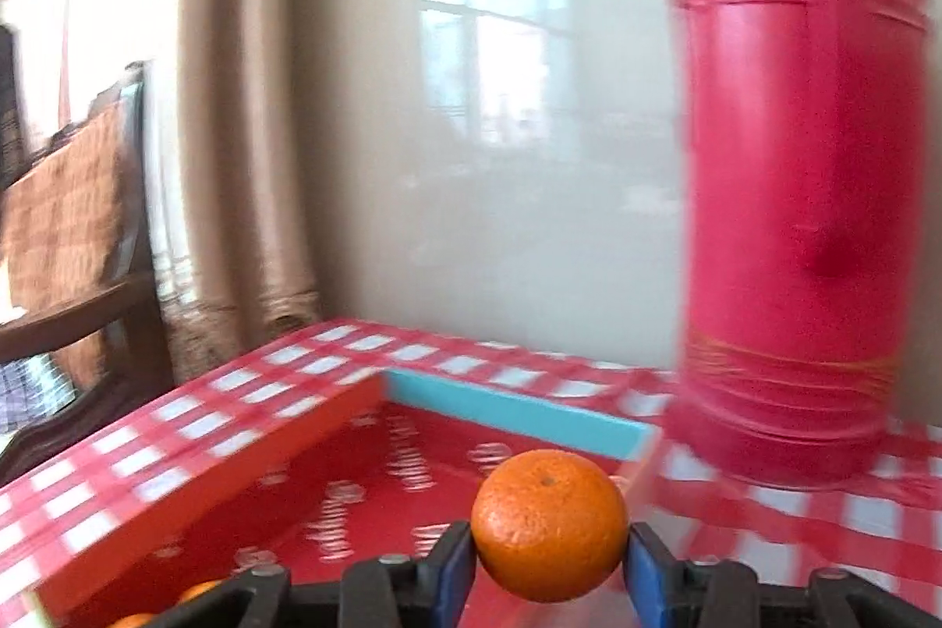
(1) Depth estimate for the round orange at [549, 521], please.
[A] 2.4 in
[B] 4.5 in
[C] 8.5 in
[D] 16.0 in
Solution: B
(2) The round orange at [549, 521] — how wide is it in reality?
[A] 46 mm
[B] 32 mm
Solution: B
